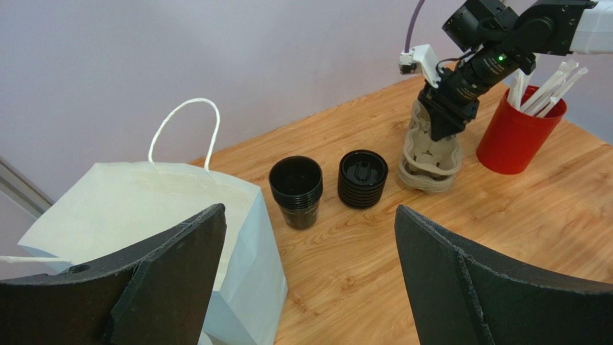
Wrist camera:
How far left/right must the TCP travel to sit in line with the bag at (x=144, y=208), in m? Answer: I'd say 0.184m left.
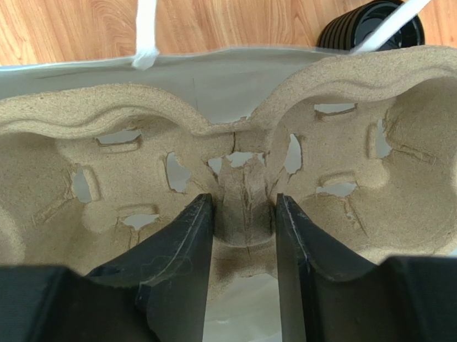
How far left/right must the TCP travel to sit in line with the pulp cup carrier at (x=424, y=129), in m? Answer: I'd say 0.082m right.
